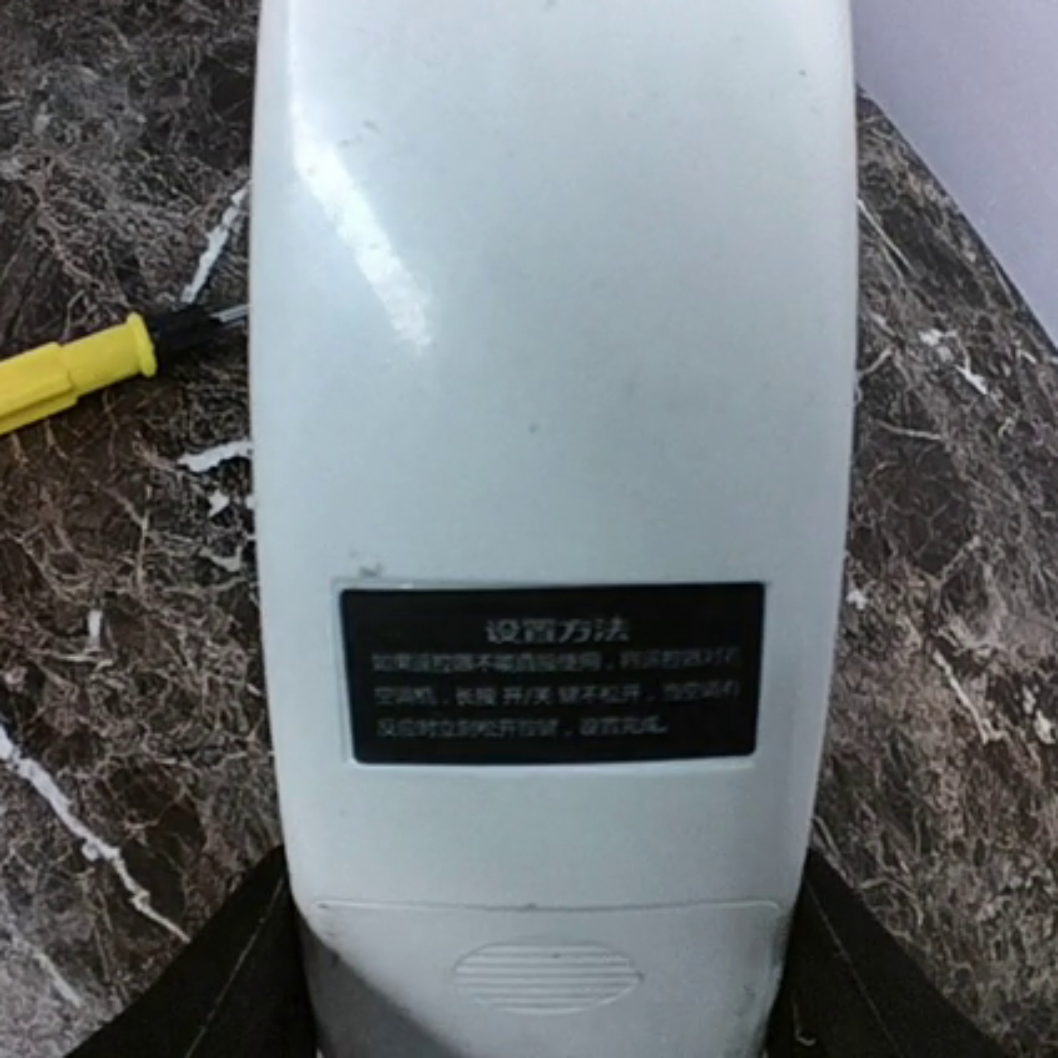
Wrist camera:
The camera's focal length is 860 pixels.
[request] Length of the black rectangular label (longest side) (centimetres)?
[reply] I'd guess 3.6 centimeters.
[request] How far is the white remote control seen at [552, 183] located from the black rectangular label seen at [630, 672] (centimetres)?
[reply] Approximately 4.1 centimeters.
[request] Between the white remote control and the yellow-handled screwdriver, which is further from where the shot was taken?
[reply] That's the yellow-handled screwdriver.
